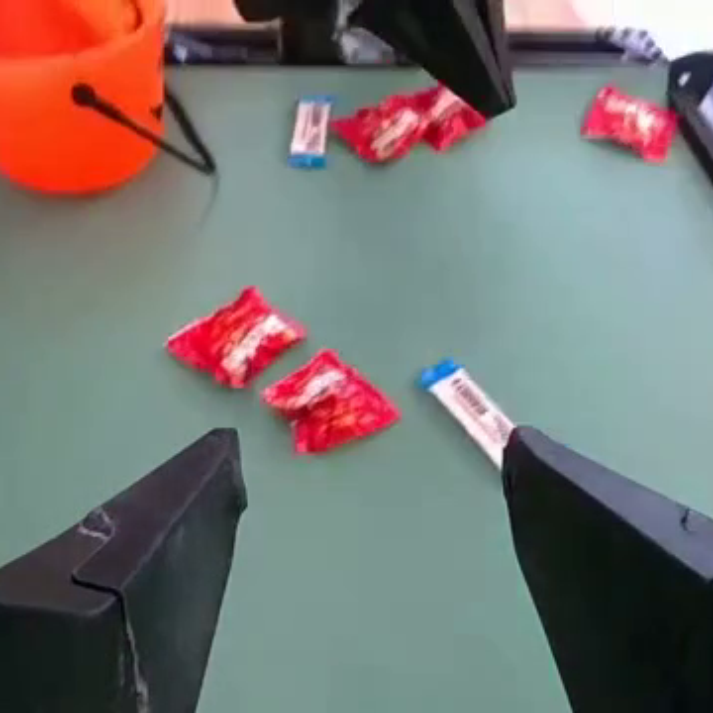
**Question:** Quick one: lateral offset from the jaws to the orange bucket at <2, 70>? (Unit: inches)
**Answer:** Just about 9.0 in left.

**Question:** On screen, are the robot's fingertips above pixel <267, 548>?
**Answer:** Yes.

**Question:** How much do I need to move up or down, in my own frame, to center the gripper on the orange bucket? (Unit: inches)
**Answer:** A correction of 3.4 in up.

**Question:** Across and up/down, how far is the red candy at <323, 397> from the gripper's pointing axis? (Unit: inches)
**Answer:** Move the gripper 0.5 in left and 4.7 in down.

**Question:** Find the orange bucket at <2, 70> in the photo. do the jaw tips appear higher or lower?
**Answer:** In the photo, the jaw tips appear lower than the orange bucket at <2, 70>.

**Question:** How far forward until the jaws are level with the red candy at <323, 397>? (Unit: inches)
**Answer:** About 11.6 in, forward only.

